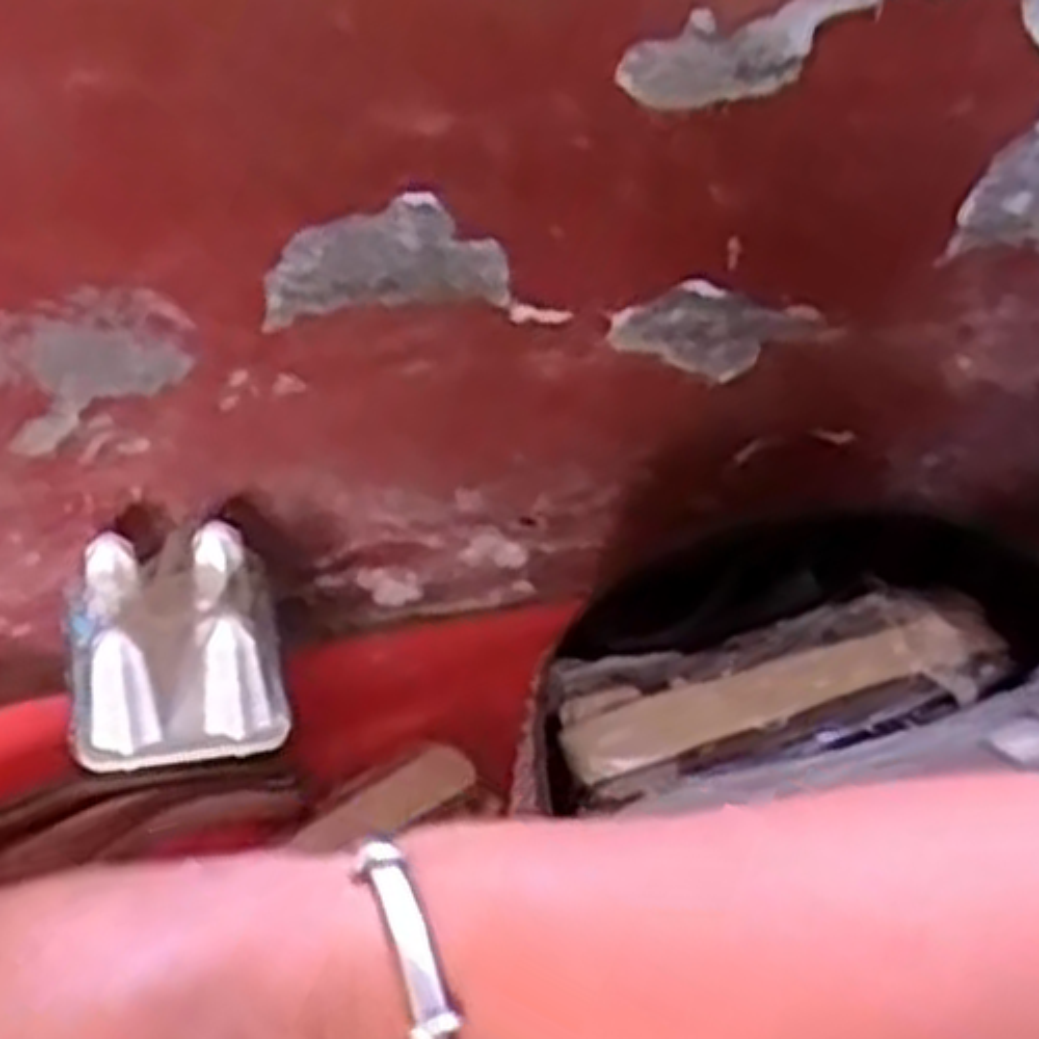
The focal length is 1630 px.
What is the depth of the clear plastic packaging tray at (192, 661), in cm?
94.2
